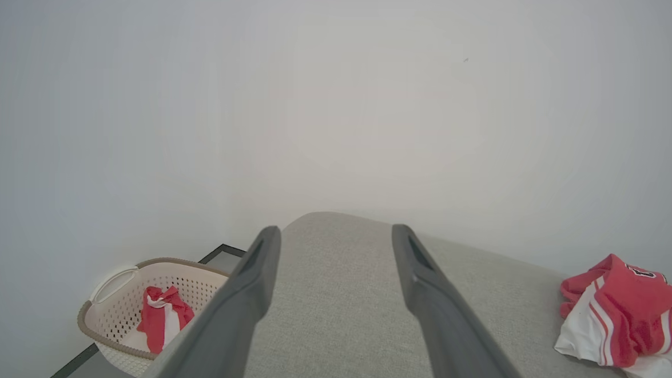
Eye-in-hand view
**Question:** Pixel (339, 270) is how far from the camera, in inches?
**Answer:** Roughly 16.5 inches.

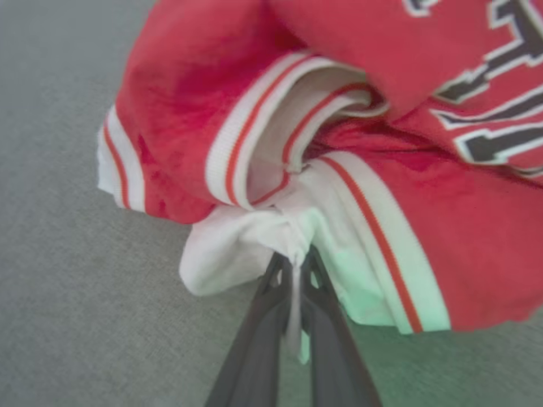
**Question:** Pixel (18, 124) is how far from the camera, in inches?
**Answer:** Roughly 8.6 inches.

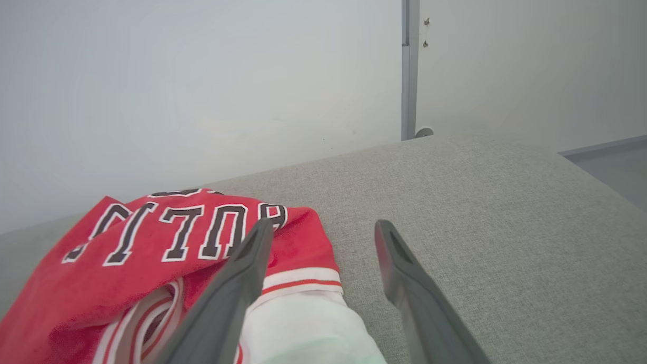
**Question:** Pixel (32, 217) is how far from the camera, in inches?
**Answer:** Roughly 20.4 inches.

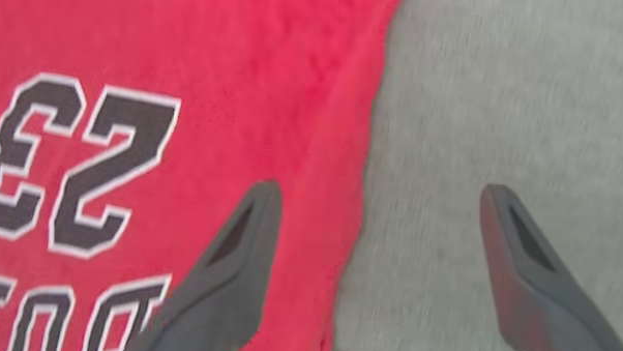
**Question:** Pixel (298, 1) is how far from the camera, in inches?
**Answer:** Roughly 10.1 inches.

